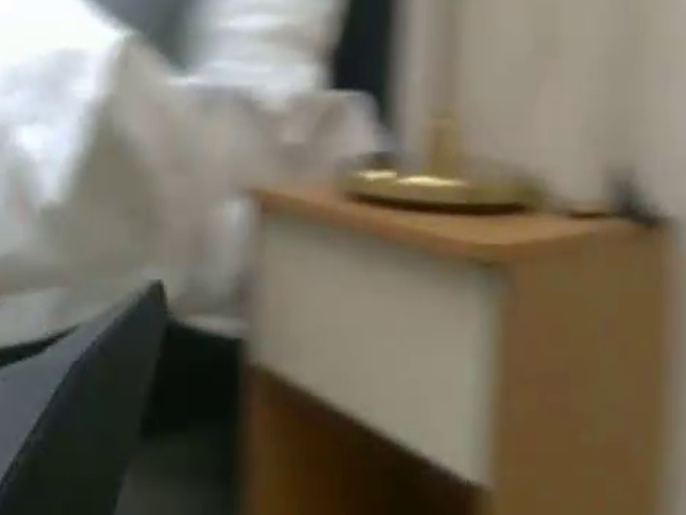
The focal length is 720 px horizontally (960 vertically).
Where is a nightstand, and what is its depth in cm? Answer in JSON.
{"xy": [457, 371], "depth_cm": 62.3}
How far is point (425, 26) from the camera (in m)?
1.104
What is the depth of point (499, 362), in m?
0.604
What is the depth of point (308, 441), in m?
0.943
